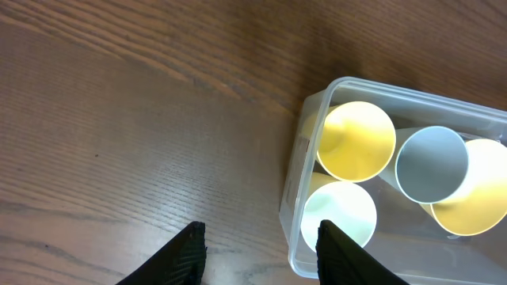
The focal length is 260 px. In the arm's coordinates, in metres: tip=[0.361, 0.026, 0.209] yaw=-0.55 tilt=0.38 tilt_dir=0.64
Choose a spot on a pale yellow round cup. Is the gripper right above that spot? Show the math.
Pale yellow round cup: pixel (467, 217)
Where the gripper would land: (228, 152)
Gap right in the image: about 0.292 m
Gap up in the image: about -0.076 m
Image right, in the arm's axes = (cos(yaw), sin(yaw)) = (cos(-0.55), sin(-0.55)) = (0.853, -0.523)
Image up, in the arm's axes = (-sin(yaw), cos(yaw)) = (0.523, 0.853)
Move = gap right * image right + gap up * image up = 0.292 * (0.853, -0.523) + (-0.076) * (0.523, 0.853) = (0.209, -0.218) m
New position = tip + move = (0.361, 0.026) + (0.209, -0.218) = (0.570, -0.192) m
Length of the move = sqrt(0.209^2 + (-0.218)^2) = 0.302 m
Lined up (within 0.02 m)? 0.302 >= 0.02, so no
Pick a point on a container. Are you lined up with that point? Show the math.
Container: pixel (432, 256)
Where the gripper would land: (228, 152)
Gap right in the image: about 0.293 m
Gap up in the image: about -0.154 m
Image right, in the arm's axes = (cos(yaw), sin(yaw)) = (cos(-0.55), sin(-0.55)) = (0.853, -0.523)
Image up, in the arm's axes = (-sin(yaw), cos(yaw)) = (0.523, 0.853)
Move = gap right * image right + gap up * image up = 0.293 * (0.853, -0.523) + (-0.154) * (0.523, 0.853) = (0.169, -0.285) m
New position = tip + move = (0.361, 0.026) + (0.169, -0.285) = (0.530, -0.259) m
Length of the move = sqrt(0.169^2 + (-0.285)^2) = 0.331 m
Lined up (within 0.02 m)? 0.331 >= 0.02, so no
